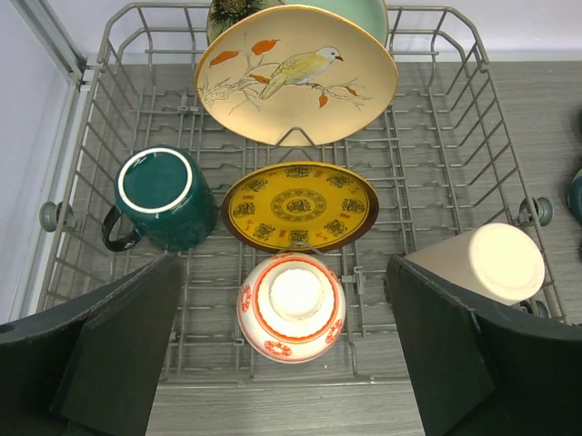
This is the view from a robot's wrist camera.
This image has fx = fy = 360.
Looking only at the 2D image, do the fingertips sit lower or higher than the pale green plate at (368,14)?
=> In the 2D image, the fingertips appear lower than the pale green plate at (368,14).
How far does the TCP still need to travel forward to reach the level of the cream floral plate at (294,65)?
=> Looks like 26.1cm.
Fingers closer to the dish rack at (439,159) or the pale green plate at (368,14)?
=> Pretty sure it's the pale green plate.
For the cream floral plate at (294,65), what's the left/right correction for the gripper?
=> Just about 0.8cm right.
